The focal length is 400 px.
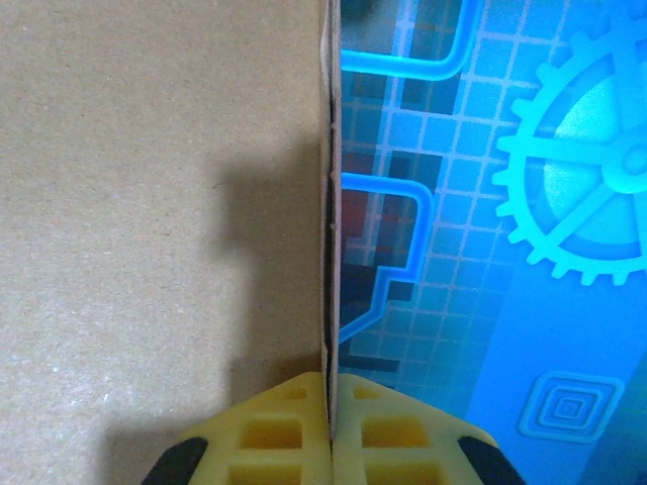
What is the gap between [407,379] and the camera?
20.52 inches

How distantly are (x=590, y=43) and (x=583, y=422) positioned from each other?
474 mm

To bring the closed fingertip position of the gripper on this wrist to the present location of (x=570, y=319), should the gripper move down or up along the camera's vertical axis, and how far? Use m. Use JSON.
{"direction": "down", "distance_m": 0.054}

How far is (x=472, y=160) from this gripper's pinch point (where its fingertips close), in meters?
0.370

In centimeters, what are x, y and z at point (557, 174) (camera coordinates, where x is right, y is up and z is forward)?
(24.1, 7.5, 40.8)

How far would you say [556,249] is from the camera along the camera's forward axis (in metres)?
0.440

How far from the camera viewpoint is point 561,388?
0.514 metres

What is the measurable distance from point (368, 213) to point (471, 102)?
151 mm

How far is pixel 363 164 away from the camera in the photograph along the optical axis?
1.355ft

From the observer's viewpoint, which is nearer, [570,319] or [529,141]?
[529,141]

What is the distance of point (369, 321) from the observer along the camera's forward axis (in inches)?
19.28

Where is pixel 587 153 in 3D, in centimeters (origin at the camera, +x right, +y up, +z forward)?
(26.7, 9.5, 39.7)

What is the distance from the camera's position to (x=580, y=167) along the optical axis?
0.403 m

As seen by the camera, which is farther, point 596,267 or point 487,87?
point 596,267

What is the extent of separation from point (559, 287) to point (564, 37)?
10.42 inches

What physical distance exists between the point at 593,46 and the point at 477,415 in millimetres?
455

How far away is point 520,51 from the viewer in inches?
14.38

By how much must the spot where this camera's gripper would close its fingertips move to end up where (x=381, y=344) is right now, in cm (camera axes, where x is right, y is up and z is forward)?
(7.0, -8.9, 40.9)

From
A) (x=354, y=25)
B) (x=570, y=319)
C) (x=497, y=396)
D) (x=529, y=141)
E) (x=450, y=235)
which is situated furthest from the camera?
(x=497, y=396)

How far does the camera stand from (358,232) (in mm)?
444

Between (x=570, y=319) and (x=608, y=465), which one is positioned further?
(x=608, y=465)

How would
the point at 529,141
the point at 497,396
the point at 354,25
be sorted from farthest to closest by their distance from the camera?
the point at 497,396, the point at 529,141, the point at 354,25

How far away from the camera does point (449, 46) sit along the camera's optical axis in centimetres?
36.7

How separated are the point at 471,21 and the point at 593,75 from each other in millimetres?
128

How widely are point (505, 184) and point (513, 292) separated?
0.133m

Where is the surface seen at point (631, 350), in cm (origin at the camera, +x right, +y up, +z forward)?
(37.9, -12.8, 48.5)
